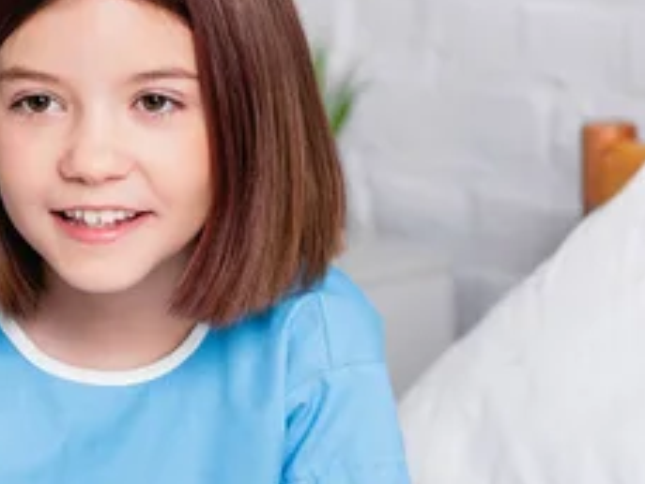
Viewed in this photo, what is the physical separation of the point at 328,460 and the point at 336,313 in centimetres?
9

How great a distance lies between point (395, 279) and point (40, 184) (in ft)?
2.76

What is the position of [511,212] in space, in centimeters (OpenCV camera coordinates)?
(17, -3, 202)

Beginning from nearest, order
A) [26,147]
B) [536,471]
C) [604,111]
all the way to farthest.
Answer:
1. [26,147]
2. [536,471]
3. [604,111]

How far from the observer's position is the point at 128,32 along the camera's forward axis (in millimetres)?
1138

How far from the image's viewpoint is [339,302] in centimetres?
132

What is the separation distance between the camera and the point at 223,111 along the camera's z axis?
116 centimetres

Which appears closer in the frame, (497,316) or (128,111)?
(128,111)

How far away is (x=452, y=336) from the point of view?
204cm

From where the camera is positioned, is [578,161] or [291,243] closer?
[291,243]

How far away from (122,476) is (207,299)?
4.7 inches

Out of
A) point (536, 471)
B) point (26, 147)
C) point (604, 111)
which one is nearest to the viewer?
point (26, 147)

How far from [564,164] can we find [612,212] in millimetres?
415

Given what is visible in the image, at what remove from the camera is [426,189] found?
209 centimetres

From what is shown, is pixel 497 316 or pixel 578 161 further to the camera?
pixel 578 161

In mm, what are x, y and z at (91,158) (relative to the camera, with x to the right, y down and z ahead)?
(-115, -41, 1093)

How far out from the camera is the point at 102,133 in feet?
3.63

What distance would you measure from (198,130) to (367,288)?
773 mm

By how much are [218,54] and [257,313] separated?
190mm

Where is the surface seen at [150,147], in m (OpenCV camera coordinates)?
(-0.09, -0.05, 1.12)

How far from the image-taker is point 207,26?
1143 millimetres

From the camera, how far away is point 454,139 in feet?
6.74

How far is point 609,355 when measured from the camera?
146cm
